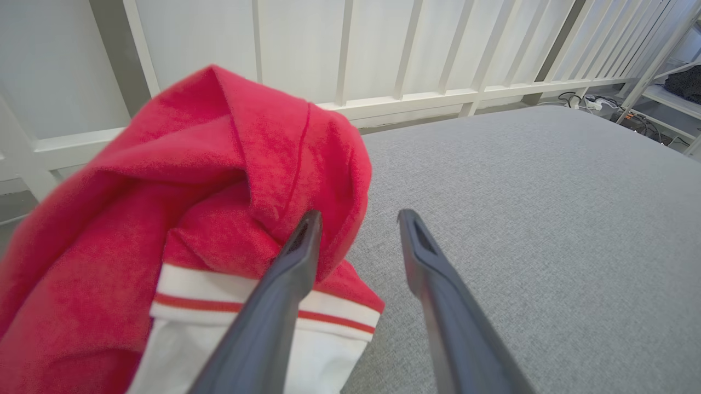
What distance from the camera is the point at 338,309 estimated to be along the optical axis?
0.124 meters

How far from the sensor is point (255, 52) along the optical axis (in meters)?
0.497

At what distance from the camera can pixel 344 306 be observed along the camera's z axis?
4.92 inches

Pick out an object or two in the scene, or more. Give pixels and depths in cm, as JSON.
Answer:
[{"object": "white railing", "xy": [350, 49], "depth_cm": 59.6}]

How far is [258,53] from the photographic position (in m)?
0.497
